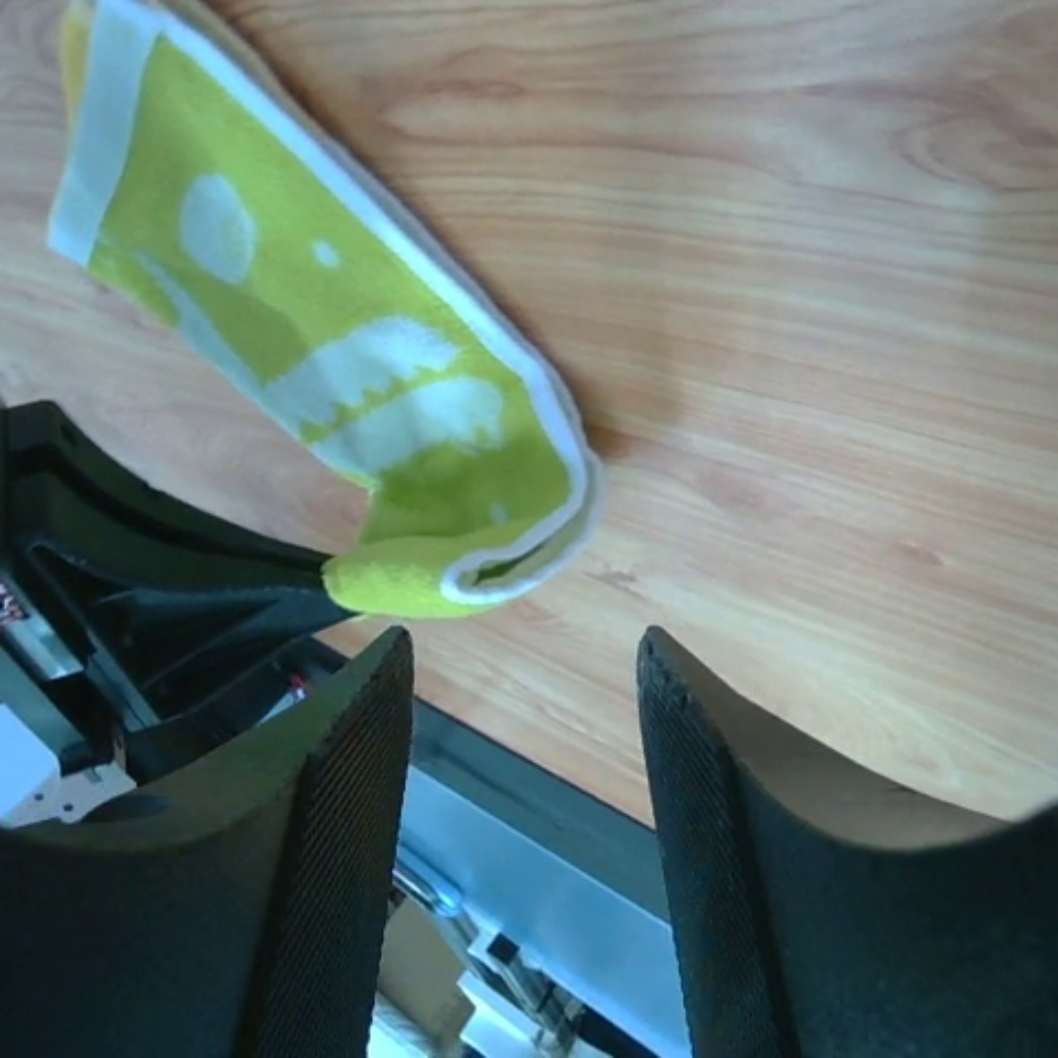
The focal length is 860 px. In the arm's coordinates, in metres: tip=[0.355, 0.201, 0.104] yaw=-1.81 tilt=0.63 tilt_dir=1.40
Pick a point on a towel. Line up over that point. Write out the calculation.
Towel: at (212, 203)
Where the gripper would land: (756, 369)
Error right in the picture ≈ -0.166 m
Error up in the picture ≈ -0.008 m, ignoring height (the point only appears above the landing spot because of the viewpoint)
Picture right, in the arm's axes = (cos(yaw), sin(yaw)) = (cos(-1.81), sin(-1.81)) = (-0.237, -0.972)
Picture up, in the arm's axes = (-sin(yaw), cos(yaw)) = (0.972, -0.237)
Move = error right × picture right + error up × picture up = -0.166 × (-0.237, -0.972) + (-0.008) × (0.972, -0.237) = (0.032, 0.163) m
Target = tip + move = (0.355, 0.201) + (0.032, 0.163) = (0.387, 0.364) m
Distance to move = √(0.032² + 0.163²) = 0.166 m
Lined up already (within 0.02 m)? 0.166 ≥ 0.02, so no
